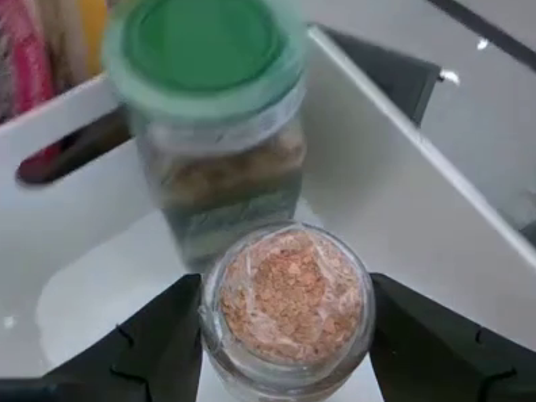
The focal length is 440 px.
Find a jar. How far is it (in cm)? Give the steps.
Position in the image: (286, 299)
Edges: (212, 365), (363, 267)
Apparent span = sqrt((363 - 212)**2 + (365 - 267)**2) = 180 px
Real span ~ 3.8 cm
Distance = focal length * real span / apparent span = 440 * 3.8 / 180 = 9.3 cm
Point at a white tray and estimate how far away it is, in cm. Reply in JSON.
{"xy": [3, 267], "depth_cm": 15.2}
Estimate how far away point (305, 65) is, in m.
0.090
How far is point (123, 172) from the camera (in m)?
0.157
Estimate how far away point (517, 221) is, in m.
1.104
